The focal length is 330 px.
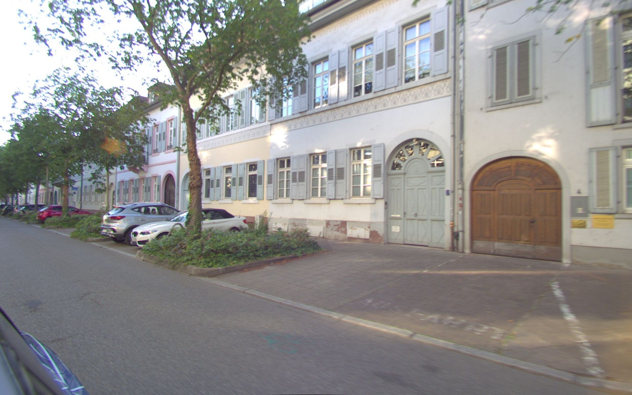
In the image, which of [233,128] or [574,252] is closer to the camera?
[574,252]

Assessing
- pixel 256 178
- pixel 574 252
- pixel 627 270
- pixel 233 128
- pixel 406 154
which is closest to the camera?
pixel 627 270

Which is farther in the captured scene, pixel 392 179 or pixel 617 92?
pixel 392 179

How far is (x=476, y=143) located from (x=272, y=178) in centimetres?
934

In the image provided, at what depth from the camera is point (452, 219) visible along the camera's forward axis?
10182 mm

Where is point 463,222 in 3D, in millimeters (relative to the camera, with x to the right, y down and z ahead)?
(4567, 745, 9819)

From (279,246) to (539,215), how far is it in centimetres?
717

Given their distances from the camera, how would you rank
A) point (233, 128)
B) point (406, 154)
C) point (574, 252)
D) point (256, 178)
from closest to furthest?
point (574, 252), point (406, 154), point (256, 178), point (233, 128)

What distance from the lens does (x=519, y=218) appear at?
9110mm

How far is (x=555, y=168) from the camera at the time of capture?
8.57 meters

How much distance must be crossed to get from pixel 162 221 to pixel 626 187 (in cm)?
1339

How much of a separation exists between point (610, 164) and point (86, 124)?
63.1 ft

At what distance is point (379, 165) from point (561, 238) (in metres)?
5.71

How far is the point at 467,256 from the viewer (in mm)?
9035

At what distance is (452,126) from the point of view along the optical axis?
10.2 m

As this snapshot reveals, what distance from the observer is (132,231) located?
11.3 metres

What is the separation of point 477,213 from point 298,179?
7488mm

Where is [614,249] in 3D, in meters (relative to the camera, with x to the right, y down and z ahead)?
(7.04, 1.19, 7.63)

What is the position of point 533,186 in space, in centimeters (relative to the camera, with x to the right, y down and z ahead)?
(605, -27, 892)

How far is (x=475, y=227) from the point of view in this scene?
989 cm

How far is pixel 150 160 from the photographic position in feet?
88.2

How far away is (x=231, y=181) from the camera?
18560 millimetres

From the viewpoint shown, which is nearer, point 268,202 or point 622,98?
point 622,98
